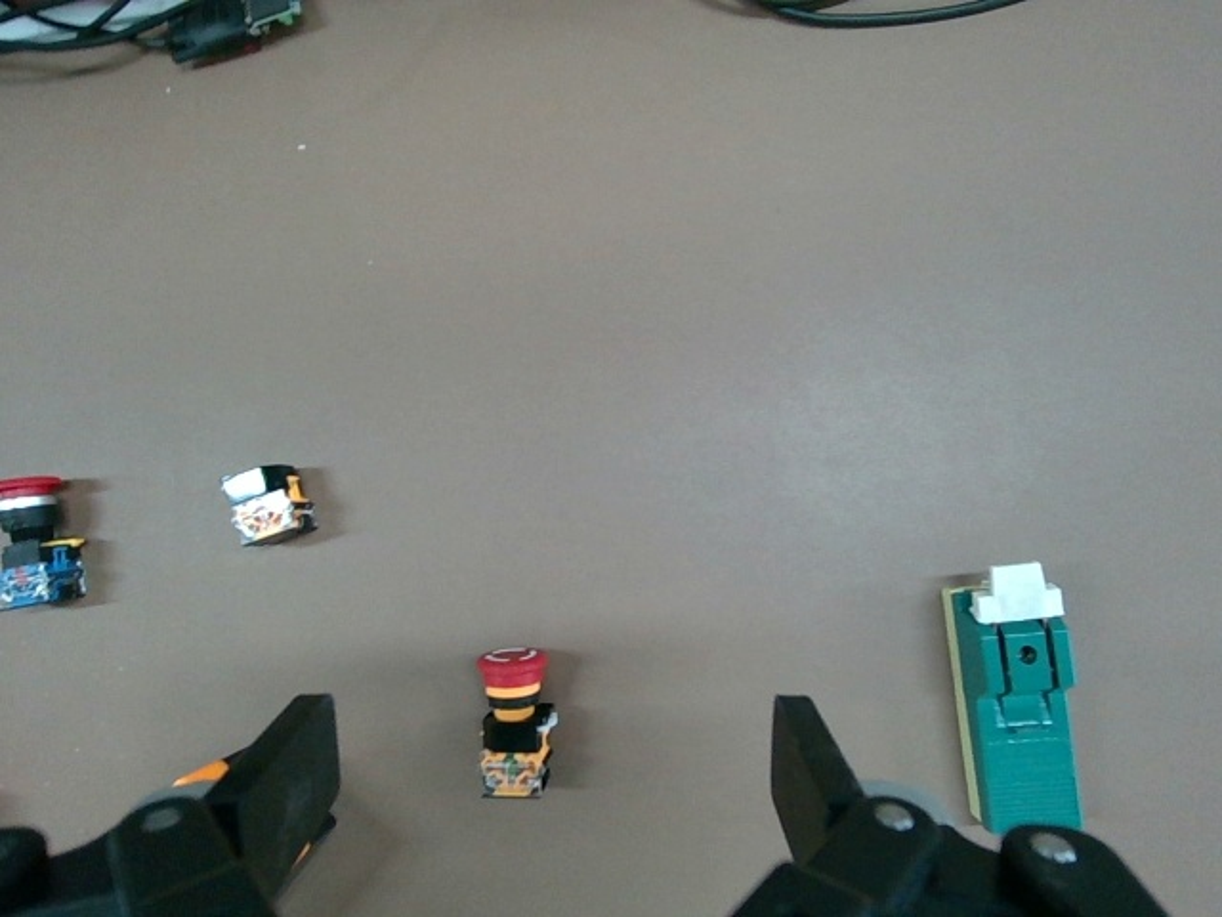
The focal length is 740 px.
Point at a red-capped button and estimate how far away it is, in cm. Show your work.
Position in the image: (516, 667)
Edge pixels: (480, 667), (545, 667)
Span in the image = 545 - 480 = 65 px
Physical span ~ 3.5 cm
Depth = focal length * physical span / span in the image = 740 * 3.5 / 65 = 39.8 cm
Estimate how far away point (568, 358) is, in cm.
43.2
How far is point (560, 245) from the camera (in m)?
0.438
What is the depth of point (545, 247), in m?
0.440
